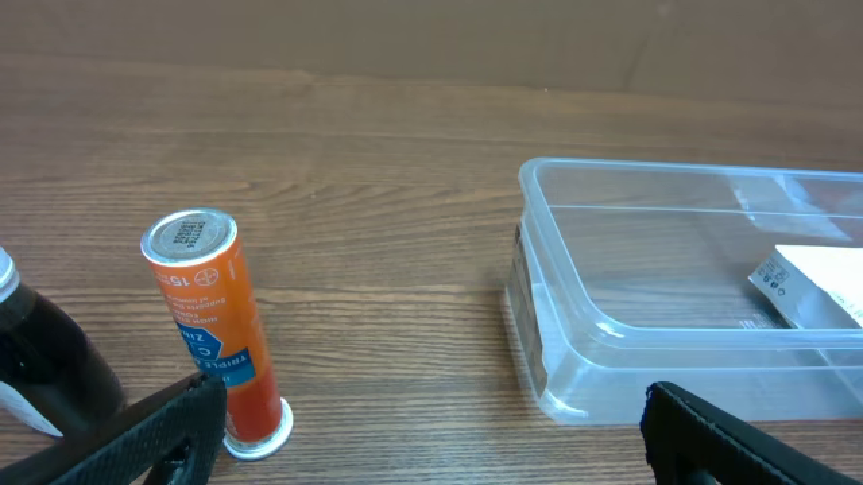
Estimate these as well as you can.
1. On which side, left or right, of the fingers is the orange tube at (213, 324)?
Left.
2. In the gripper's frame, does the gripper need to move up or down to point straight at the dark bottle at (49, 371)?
Down.
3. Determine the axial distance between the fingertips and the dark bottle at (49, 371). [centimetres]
About 6.0 centimetres.
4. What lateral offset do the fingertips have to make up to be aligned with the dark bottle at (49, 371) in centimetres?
Left 15.0 centimetres.
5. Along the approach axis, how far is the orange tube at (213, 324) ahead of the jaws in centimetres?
About 4.8 centimetres.
